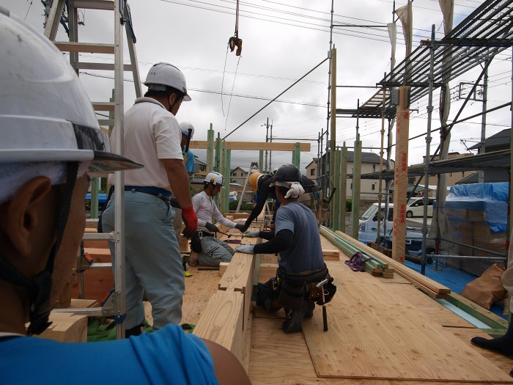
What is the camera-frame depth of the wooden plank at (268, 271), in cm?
436.7
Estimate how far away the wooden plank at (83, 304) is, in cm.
245.5
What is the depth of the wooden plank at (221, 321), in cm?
158.7
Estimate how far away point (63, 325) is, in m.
1.63
